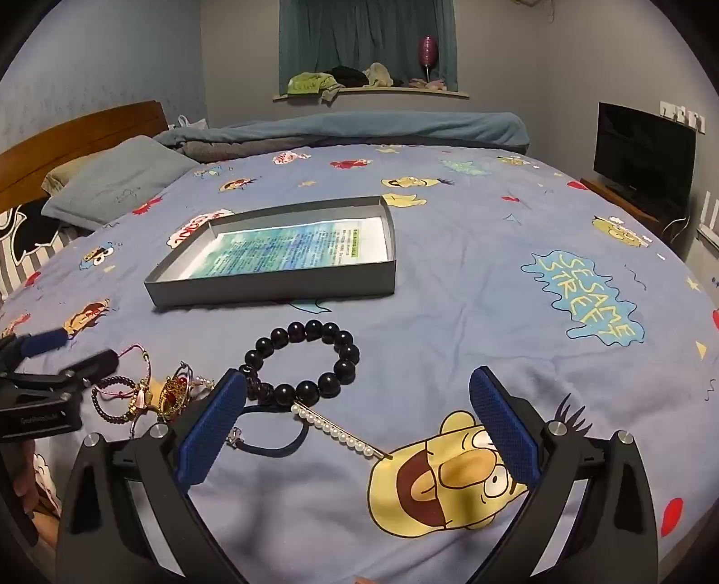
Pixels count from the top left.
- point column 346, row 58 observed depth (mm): 2018
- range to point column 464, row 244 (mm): 328
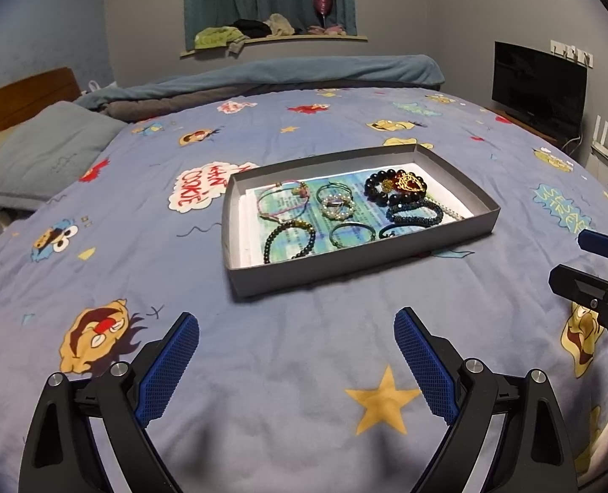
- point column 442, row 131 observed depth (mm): 518
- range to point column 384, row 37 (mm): 1730
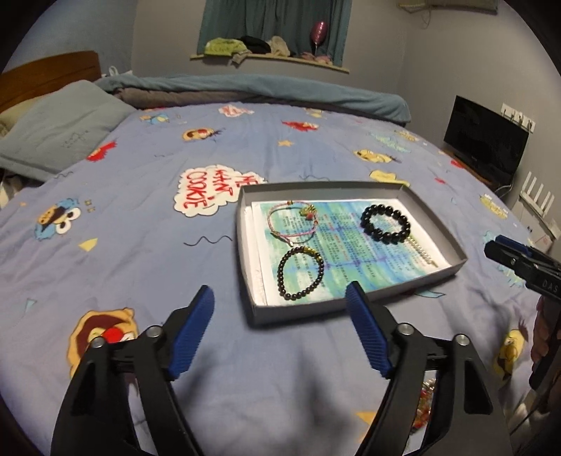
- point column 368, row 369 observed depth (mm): 153
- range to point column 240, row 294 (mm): 208
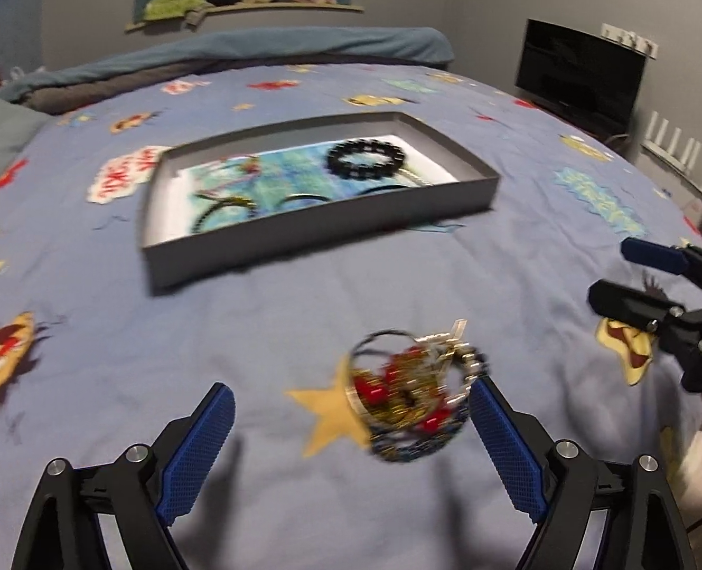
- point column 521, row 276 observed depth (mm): 206
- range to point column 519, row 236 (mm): 243
